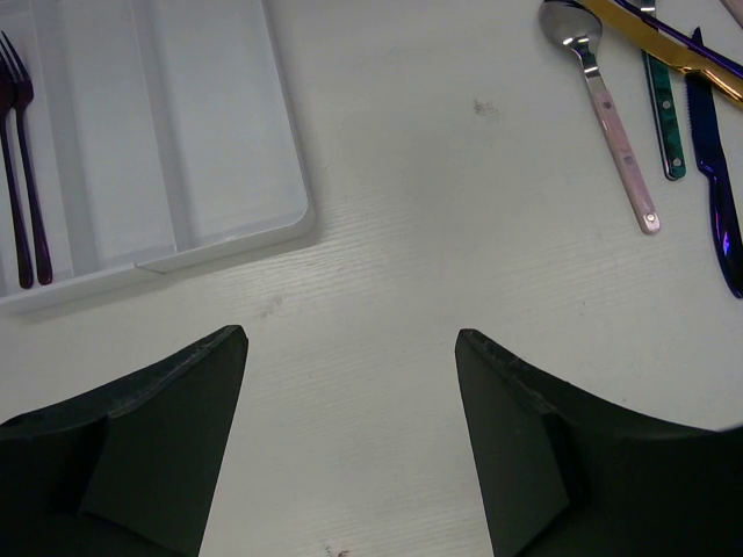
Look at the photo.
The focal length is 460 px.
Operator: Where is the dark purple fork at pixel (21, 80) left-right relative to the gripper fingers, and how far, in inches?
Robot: Left: 11.4 inches.
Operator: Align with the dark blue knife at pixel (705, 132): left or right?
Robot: Right.
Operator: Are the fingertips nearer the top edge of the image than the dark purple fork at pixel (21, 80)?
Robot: No.
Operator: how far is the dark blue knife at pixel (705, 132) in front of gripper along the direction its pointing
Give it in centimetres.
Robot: Approx. 22.6 centimetres.
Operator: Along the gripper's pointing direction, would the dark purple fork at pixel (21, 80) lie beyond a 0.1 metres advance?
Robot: Yes.
